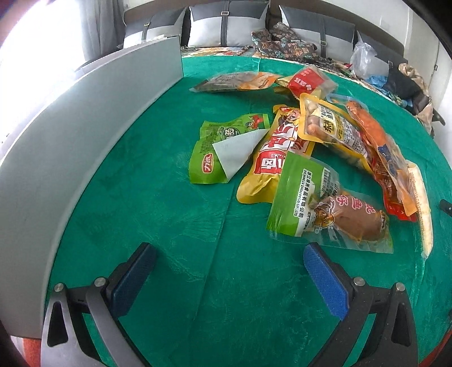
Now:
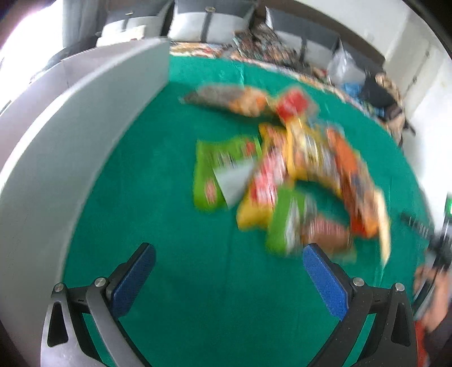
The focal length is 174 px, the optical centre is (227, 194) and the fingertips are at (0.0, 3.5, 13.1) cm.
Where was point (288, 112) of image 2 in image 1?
[301, 87]
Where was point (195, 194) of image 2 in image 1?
[190, 167]
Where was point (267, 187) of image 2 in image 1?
[274, 157]
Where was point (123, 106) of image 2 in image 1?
[132, 95]
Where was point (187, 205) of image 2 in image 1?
[184, 180]
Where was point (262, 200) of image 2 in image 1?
[267, 170]
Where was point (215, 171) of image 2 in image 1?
[214, 143]
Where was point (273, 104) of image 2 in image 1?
[285, 81]
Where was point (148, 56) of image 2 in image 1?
[156, 50]
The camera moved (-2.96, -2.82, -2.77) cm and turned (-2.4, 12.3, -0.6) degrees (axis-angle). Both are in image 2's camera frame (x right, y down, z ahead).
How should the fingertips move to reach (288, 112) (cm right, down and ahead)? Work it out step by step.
In image 1: (301, 87)
Lens distortion: too large to triangulate
Estimated depth ≈ 22.4 cm
Right of the camera ≈ 8.9 cm
Down from the camera ≈ -11.9 cm
From the fingertips = (right, down, depth) - fingertips = (8.9, -11.9, 22.4) - (0.0, 3.5, 13.1) = (8.9, -15.4, 9.3) cm
Is that point where the fingertips would close? no
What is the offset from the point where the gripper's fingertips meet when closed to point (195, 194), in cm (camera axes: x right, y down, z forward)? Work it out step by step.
In image 1: (190, 167)
Lens distortion: small
Without the rotation = (190, 167) rotated by (2.4, -12.3, 0.6) degrees = (148, 157)
Disparity in x = 148 - 195 = -47 px
Pixels from centre = 148 - 227 = -79 px
Depth = (focal length * move right - pixels from centre * move ahead) / disparity = (174 * (-2.96) - (-79) * (-2.77)) / (-47) = (-515.04 - 218.83) / (-47) = -733.87 / (-47) = 15.6 cm
Right of the camera = (x - centre x) * depth / focal length = (195 - 227) * 15.6 / 174 = -2.9 cm
Down from the camera = (y - centre y) * depth / focal length = (194 - 194) * 15.6 / 174 = 0.0 cm
From the fingertips = (right, down, depth) - fingertips = (-2.9, 0.0, 15.6) - (0.0, 3.5, 13.1) = (-2.9, -3.5, 2.5) cm
Is that point where the fingertips would close? no
